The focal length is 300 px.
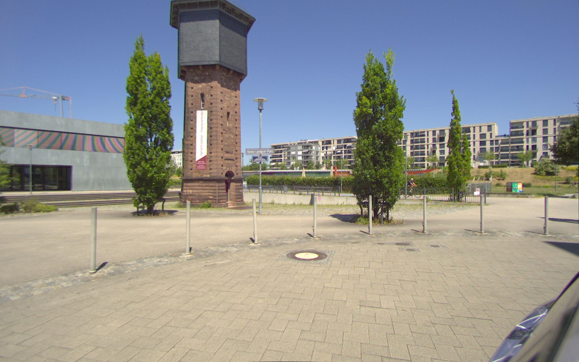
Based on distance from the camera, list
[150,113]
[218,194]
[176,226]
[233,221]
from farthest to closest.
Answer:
[218,194] > [150,113] > [233,221] > [176,226]

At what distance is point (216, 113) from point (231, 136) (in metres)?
2.43

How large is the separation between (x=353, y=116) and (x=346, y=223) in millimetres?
3621

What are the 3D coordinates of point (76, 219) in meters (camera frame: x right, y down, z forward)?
(-6.93, 1.35, 9.92)

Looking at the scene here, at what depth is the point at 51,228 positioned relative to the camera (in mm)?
8113

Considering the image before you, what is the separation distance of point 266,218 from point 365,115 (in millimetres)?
4752

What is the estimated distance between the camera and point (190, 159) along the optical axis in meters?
26.6

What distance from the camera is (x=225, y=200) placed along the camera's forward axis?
26.7 metres

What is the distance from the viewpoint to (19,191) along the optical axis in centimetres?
3241

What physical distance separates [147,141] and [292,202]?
18966mm

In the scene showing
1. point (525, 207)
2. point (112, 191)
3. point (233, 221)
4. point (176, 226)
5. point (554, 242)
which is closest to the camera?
point (554, 242)

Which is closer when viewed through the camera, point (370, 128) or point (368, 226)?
point (368, 226)

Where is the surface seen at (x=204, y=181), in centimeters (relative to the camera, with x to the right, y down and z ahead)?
(-710, 33, 2631)

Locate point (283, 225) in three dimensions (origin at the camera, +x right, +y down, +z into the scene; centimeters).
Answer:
(-6, 137, 885)

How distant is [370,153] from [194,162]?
2037cm

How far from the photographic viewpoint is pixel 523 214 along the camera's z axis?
12622 mm

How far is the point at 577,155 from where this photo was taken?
24547 mm

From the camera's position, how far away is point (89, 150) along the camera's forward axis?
3657cm

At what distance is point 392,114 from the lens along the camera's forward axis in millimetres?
9351

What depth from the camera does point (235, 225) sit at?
8858 millimetres

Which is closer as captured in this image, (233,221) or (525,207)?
(233,221)

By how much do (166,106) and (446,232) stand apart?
10644mm

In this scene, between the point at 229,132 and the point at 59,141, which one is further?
the point at 59,141
